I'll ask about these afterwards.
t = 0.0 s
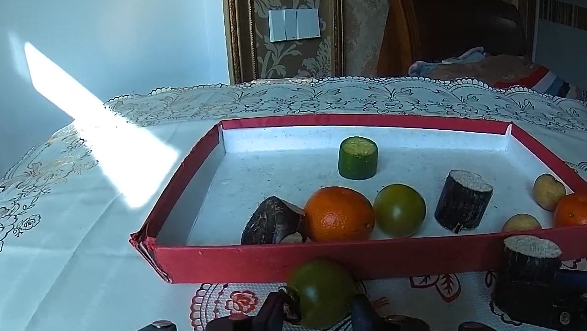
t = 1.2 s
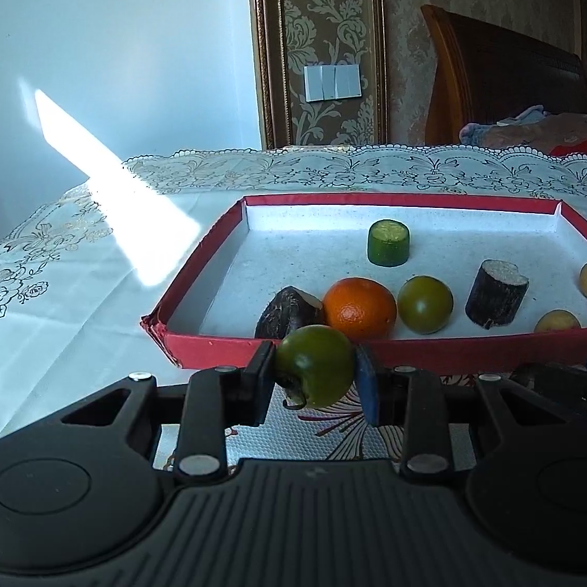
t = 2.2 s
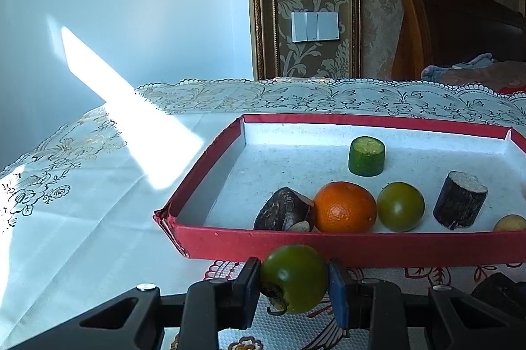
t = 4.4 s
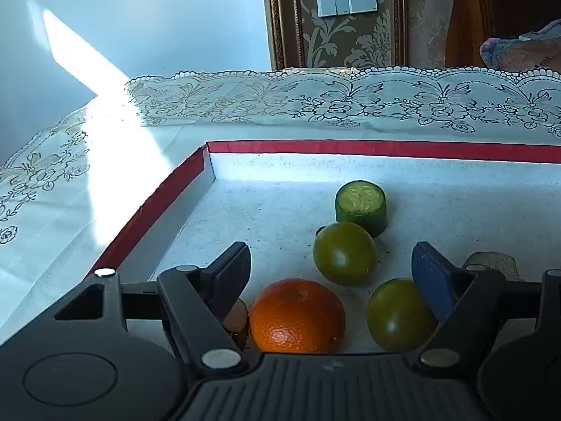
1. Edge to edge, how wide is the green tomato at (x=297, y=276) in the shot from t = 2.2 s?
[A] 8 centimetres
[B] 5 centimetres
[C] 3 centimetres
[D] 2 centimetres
C
